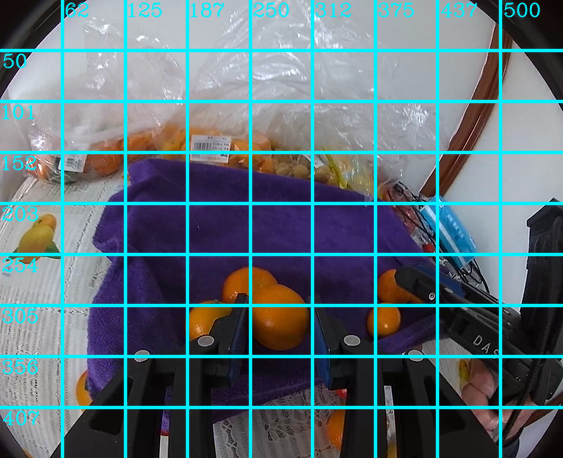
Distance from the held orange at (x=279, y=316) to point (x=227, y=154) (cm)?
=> 23.5
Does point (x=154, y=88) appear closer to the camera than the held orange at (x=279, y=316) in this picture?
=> no
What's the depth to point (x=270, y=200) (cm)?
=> 25.4
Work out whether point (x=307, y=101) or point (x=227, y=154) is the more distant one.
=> point (x=227, y=154)
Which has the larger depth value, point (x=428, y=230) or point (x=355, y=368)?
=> point (x=428, y=230)
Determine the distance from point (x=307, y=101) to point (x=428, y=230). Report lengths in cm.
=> 32.2
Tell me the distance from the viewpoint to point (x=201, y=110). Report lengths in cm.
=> 19.1
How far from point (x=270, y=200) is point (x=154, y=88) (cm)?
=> 18.1
